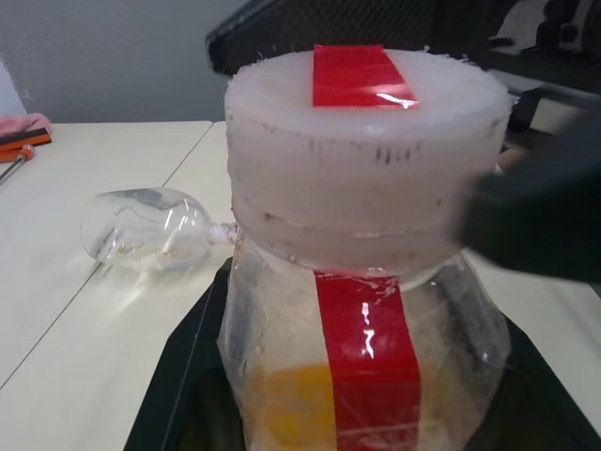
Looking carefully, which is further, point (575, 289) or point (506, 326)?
point (575, 289)

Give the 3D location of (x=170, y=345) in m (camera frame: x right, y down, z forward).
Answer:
(-0.023, 0.020, 0.064)

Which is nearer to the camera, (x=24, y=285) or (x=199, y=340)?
(x=199, y=340)

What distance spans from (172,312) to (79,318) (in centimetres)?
6.8

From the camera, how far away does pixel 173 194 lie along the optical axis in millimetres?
279

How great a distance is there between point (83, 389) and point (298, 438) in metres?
0.21

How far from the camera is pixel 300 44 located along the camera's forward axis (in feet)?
0.22

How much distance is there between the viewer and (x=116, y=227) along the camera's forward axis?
26.9cm

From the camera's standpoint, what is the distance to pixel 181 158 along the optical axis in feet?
1.58

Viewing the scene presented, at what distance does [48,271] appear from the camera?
12.10 inches

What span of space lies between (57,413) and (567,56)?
0.909 ft

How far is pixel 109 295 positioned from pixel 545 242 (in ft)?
0.96

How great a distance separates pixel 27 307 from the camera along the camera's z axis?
0.902 feet

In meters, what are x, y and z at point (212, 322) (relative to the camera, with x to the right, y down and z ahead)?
(-0.016, 0.017, 0.066)

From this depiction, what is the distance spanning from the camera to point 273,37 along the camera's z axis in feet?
0.22

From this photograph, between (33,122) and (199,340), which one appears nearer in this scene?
(199,340)

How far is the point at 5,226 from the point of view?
36.7 centimetres
